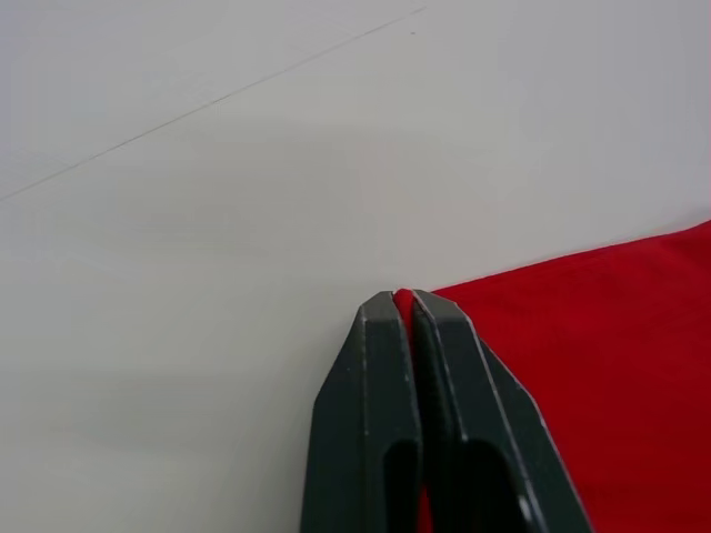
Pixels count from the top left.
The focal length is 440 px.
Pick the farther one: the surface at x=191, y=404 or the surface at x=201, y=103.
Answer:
the surface at x=201, y=103
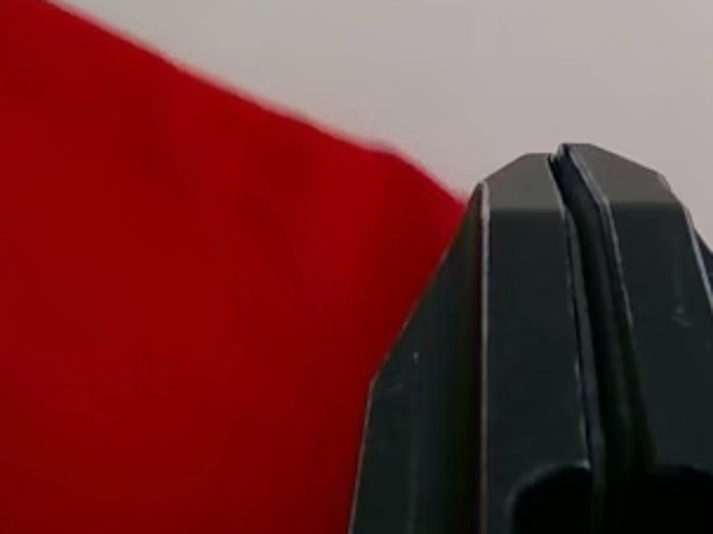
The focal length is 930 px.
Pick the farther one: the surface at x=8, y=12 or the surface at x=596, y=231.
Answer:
the surface at x=8, y=12
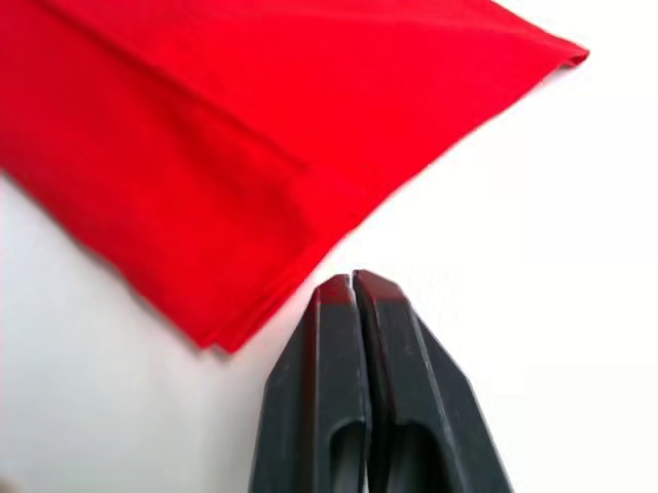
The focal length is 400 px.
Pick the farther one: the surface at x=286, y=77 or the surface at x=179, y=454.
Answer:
the surface at x=286, y=77
